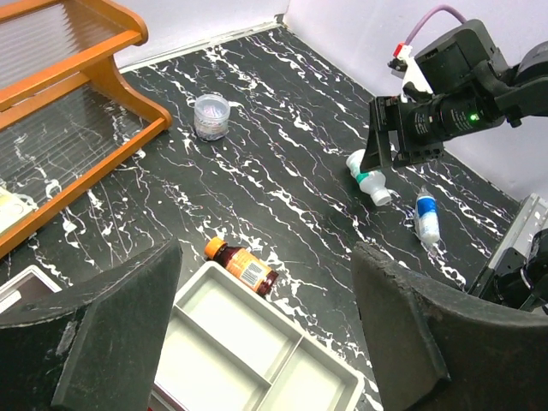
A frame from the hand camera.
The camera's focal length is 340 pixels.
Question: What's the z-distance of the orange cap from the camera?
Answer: roughly 43.6 cm

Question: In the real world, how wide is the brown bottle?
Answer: roughly 3.5 cm

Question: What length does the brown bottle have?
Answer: roughly 9.9 cm

